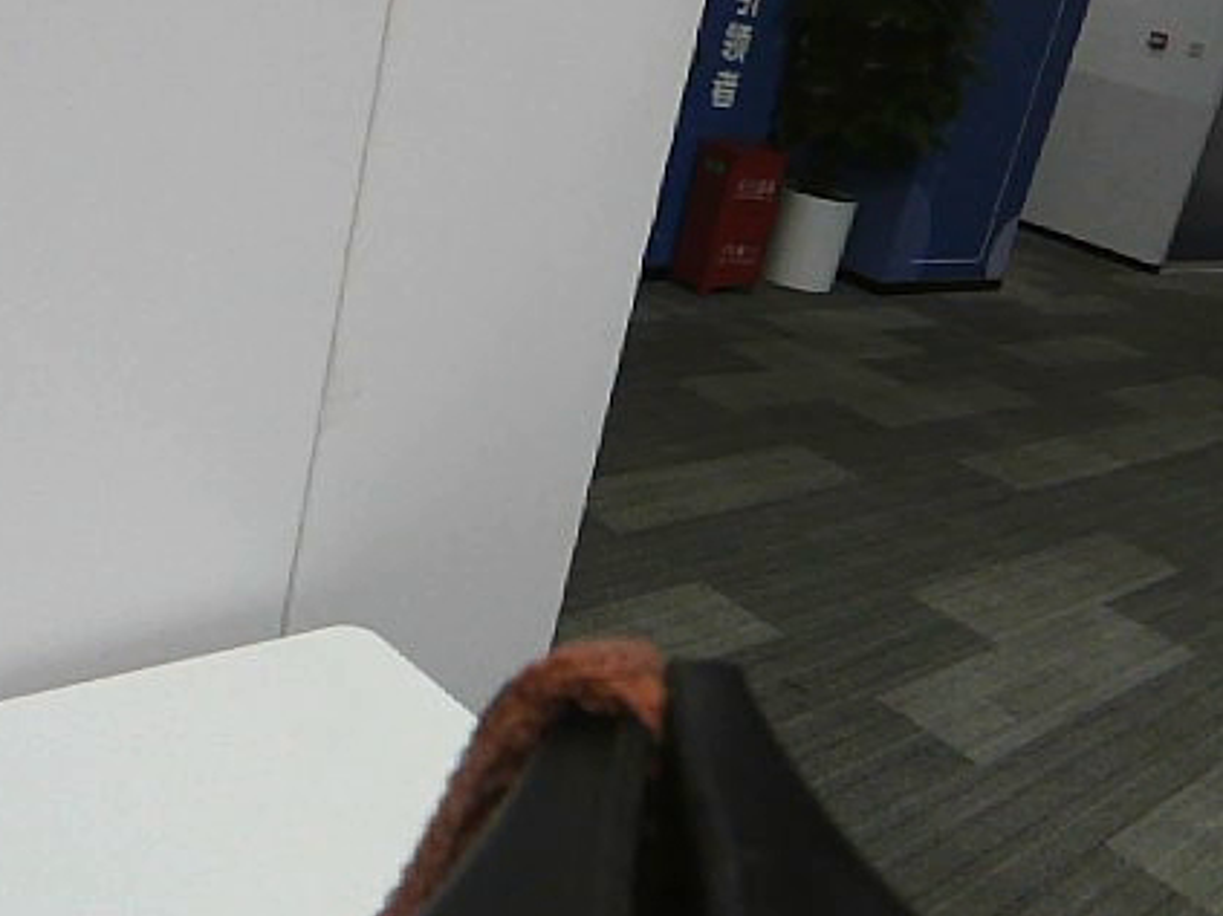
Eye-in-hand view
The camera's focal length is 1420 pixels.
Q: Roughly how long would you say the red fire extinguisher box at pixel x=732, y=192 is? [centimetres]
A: Somewhere around 57.4 cm.
